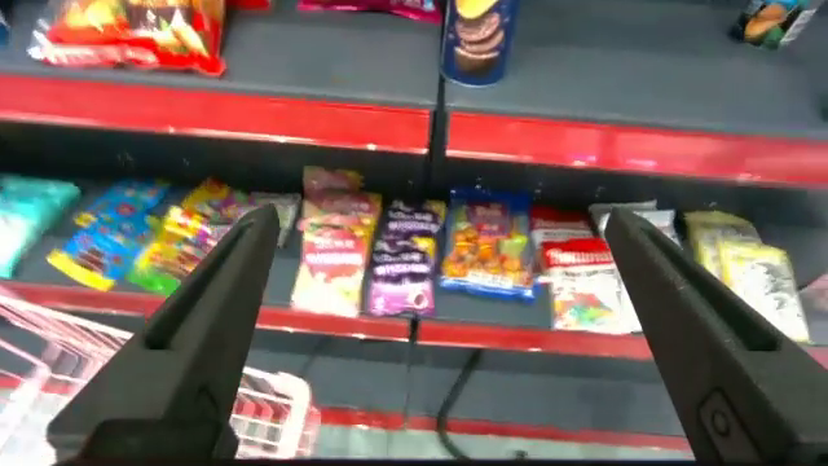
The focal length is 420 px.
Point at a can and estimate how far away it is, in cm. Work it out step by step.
Pixel: (479, 33)
Opposite edges: (444, 36), (509, 45)
Span in pixels = √((509 - 444)² + (45 - 36)²) = 66 px
Real span ≈ 6.2 cm
Distance = focal length × real span / span in pixels = 420 × 6.2 / 66 = 39.5 cm
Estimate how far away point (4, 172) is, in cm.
87.4
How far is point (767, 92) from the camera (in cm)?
42.2
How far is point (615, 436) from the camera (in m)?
1.01
